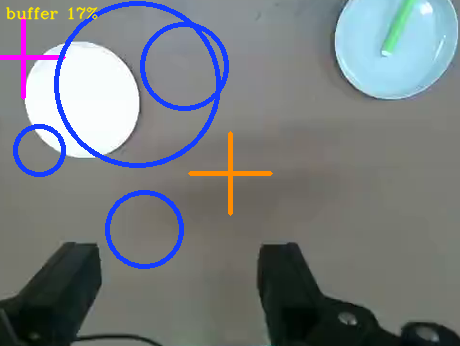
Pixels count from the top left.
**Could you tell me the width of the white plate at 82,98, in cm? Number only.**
18.7

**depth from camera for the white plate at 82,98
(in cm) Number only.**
59.9

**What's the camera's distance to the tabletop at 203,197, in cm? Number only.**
62.6

